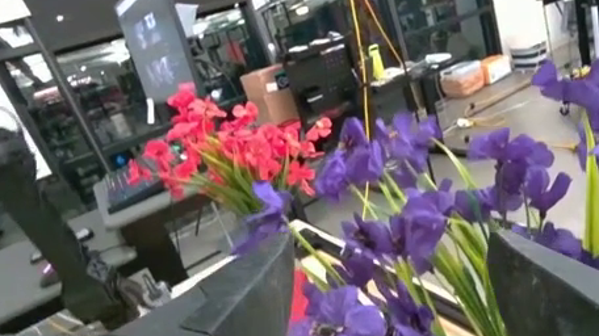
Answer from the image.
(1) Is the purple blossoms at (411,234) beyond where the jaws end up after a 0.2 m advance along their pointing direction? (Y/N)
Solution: N
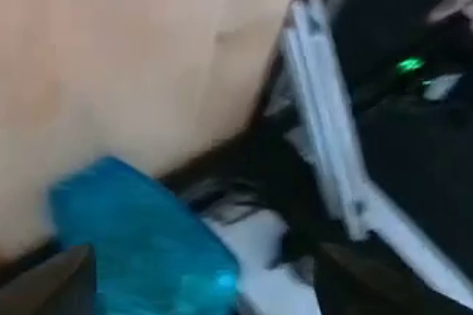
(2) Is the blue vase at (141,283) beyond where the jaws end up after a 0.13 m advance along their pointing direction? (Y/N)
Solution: N
